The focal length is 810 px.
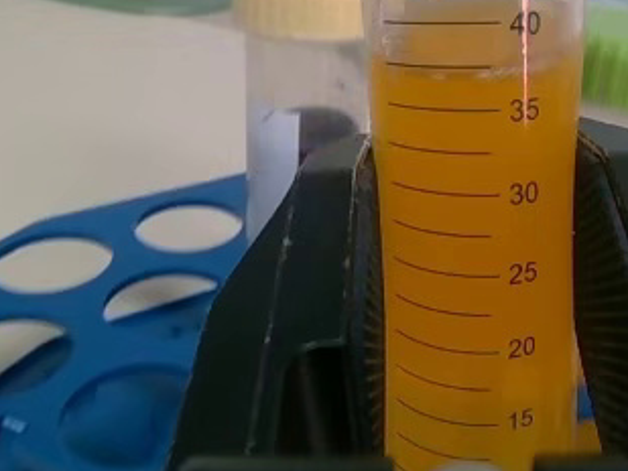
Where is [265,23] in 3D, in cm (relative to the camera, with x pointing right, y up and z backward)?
(-1.1, 4.8, -18.0)

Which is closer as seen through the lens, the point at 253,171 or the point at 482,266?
the point at 482,266

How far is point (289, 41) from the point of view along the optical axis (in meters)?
0.181

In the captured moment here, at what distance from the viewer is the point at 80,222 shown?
8.96 inches

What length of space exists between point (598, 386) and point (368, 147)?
0.039 metres

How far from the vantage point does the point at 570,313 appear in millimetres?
99

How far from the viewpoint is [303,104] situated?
192 millimetres

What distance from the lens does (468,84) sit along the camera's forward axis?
0.277 feet

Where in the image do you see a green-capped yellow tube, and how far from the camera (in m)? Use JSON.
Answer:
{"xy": [468, 171], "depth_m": 0.088}

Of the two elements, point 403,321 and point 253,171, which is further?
point 253,171

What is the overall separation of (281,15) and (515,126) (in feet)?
0.341

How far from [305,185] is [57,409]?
3.53 inches

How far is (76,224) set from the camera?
22.6 centimetres

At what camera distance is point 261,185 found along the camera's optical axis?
205mm

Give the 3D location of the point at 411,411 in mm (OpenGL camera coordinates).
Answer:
(13, -22, -104)

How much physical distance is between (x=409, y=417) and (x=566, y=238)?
3.0 centimetres

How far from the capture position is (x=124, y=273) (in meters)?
0.207
